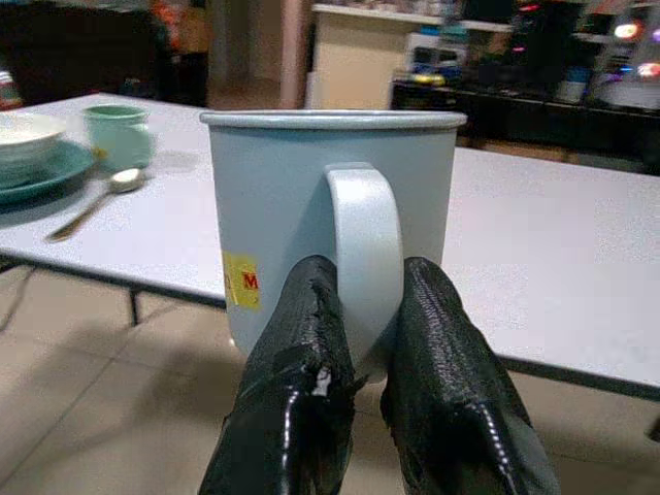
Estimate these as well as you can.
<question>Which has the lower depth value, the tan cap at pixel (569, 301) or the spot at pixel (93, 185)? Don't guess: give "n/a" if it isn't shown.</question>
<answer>n/a</answer>
<question>Is the spot at pixel (114, 439) set back farther from the camera than the mug at pixel (279, 206)? Don't guess: give "n/a" if it isn't shown.</question>
<answer>yes</answer>
<question>what's the real distance the spot at pixel (137, 177) to the spot at pixel (266, 292)
No need to be exact.</question>
<answer>I'd say 19 in.</answer>
<question>What distance separates the spot at pixel (260, 136) from the camera? No need to be exact.</question>
<answer>About 4 in from the camera.</answer>
